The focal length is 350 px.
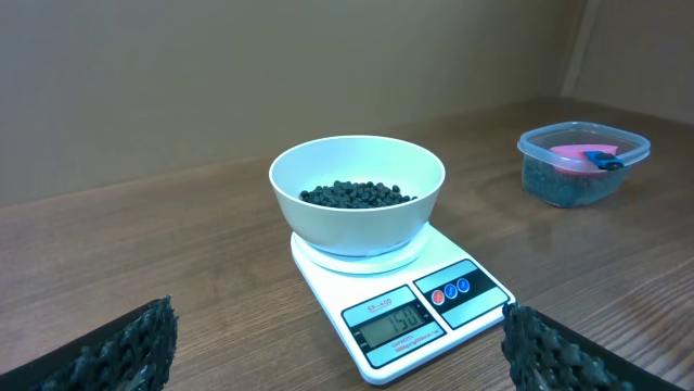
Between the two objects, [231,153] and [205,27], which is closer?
[205,27]

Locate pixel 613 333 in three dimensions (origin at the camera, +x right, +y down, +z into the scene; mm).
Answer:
(222, 115, 292)

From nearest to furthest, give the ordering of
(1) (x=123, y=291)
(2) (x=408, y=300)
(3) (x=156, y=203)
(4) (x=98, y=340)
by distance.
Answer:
(4) (x=98, y=340), (2) (x=408, y=300), (1) (x=123, y=291), (3) (x=156, y=203)

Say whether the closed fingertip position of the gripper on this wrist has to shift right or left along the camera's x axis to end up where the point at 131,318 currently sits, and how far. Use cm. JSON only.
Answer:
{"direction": "left", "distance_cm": 4.8}

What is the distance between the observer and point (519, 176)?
0.542 metres

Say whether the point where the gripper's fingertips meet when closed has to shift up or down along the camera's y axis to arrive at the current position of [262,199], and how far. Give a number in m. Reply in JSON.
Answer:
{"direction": "up", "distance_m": 0.030}

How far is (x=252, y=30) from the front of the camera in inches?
21.45

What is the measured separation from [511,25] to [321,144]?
0.635 meters

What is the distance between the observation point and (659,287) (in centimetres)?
33.7

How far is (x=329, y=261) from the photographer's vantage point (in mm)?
322

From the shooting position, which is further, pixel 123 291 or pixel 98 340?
pixel 123 291

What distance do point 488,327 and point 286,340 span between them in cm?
17.1

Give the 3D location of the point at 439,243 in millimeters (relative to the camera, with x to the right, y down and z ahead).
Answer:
(94, 48, 361)

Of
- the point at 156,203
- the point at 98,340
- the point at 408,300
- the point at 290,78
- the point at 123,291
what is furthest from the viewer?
the point at 290,78

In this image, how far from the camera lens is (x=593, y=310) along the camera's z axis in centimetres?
31.3

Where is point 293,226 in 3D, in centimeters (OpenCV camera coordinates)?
(-5.0, 2.7, 32.1)

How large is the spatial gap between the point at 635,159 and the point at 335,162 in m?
0.368

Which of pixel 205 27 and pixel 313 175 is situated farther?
pixel 205 27

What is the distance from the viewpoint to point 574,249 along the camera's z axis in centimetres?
38.7

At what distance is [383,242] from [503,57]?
713 mm

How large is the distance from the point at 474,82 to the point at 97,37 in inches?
28.05

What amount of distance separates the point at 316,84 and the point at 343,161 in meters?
0.274

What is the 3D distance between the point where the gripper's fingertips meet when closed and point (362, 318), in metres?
0.199

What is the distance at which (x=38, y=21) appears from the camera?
430mm

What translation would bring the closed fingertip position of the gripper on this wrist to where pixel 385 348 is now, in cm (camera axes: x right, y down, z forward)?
(2.9, 8.0, 16.8)

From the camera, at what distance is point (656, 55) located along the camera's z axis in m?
0.762

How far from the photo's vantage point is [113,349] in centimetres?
7.0
